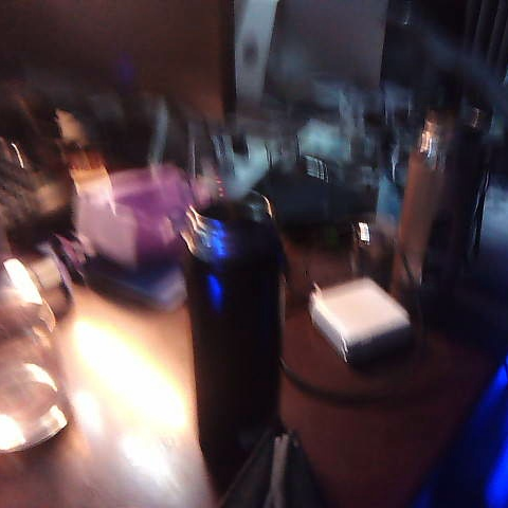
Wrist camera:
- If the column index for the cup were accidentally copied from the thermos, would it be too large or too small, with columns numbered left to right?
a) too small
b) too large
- b
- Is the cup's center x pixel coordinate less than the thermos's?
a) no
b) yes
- b
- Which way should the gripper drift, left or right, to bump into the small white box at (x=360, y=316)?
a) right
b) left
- a
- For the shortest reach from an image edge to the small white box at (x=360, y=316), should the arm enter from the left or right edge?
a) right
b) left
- a
